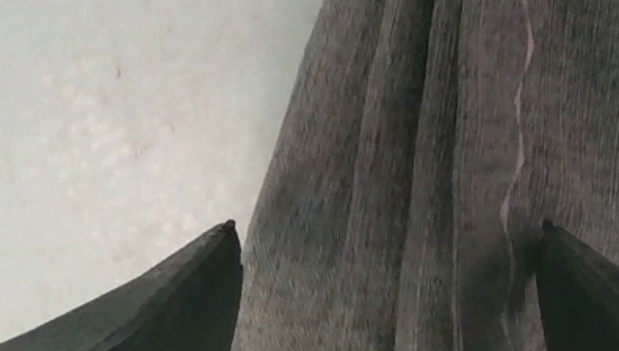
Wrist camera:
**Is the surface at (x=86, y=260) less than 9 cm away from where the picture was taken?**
No

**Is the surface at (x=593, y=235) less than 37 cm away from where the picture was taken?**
Yes

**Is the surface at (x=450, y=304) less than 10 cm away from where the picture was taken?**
No

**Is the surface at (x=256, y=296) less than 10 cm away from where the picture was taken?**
No

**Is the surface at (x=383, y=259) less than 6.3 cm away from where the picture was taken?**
No

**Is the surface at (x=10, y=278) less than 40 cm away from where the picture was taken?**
Yes

